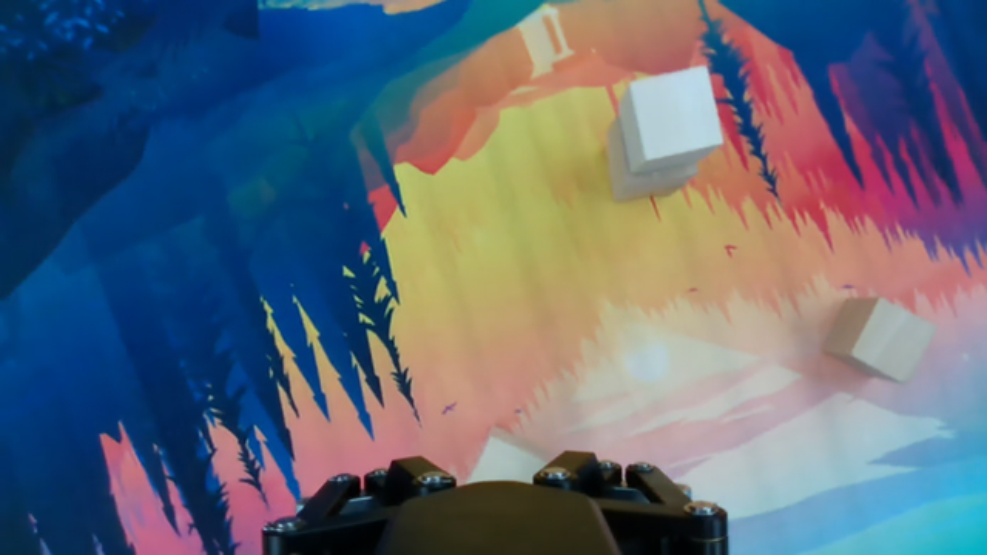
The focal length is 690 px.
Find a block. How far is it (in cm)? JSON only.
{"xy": [879, 338], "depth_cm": 32.2}
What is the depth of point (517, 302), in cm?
35.1
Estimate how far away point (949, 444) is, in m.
0.350
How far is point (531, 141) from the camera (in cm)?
35.2
